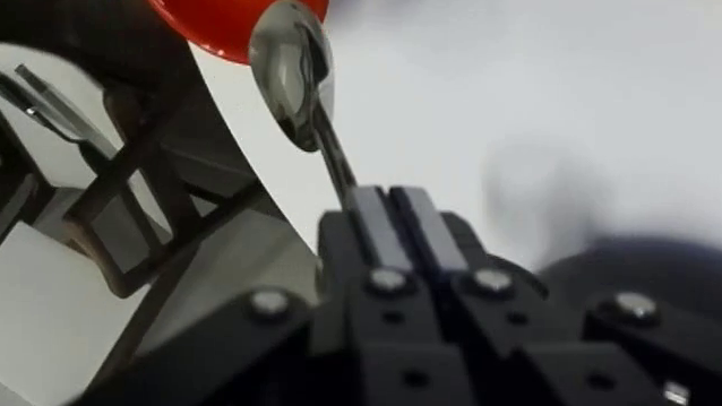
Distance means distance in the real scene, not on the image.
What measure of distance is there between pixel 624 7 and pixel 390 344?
1.217 ft

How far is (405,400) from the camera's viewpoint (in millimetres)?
97

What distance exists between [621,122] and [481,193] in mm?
122

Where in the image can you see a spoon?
(286, 65)

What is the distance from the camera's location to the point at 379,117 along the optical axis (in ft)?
1.922

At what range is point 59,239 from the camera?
1.756 meters

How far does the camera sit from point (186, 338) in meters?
0.110

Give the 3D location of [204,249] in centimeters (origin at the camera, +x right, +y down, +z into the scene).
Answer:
(-36.1, 10.8, 189.0)

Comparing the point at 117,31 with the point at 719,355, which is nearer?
the point at 719,355

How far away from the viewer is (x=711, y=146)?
467 millimetres

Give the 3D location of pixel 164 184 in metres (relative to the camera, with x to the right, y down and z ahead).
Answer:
(-0.355, -0.032, 1.471)

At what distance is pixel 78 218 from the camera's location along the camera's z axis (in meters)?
1.235

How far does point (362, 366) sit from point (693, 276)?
39.5 cm

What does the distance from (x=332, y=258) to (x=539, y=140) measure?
0.392 metres

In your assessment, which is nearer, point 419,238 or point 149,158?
point 419,238

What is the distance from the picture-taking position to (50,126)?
1.426 meters

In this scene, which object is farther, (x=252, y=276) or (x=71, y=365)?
(x=252, y=276)

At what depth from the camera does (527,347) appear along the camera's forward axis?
4.49 inches
